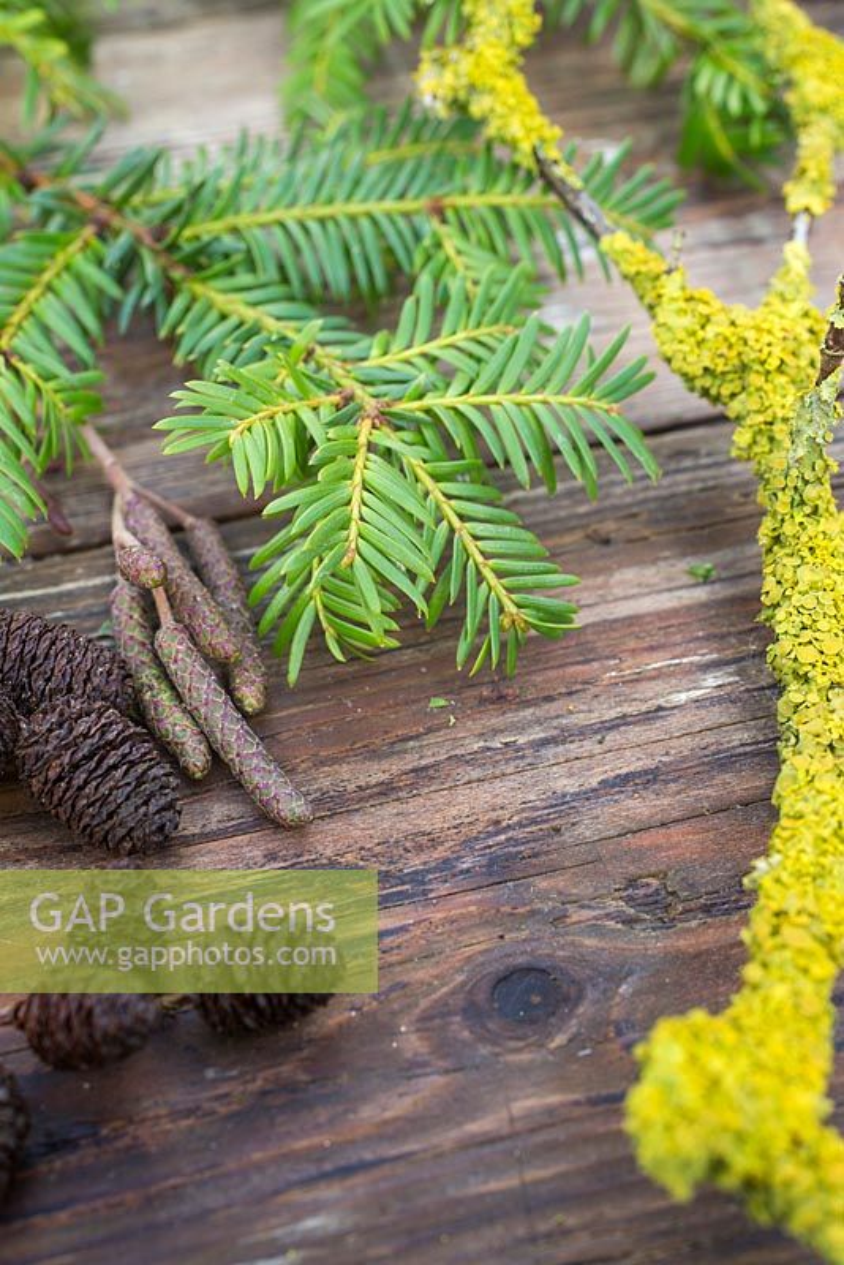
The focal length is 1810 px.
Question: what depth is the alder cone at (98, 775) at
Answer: 20.2 cm

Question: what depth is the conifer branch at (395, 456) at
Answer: 22.0 cm

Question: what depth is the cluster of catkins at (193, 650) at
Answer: 21.6 cm

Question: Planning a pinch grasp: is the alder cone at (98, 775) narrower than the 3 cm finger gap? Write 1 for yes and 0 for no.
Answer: 1

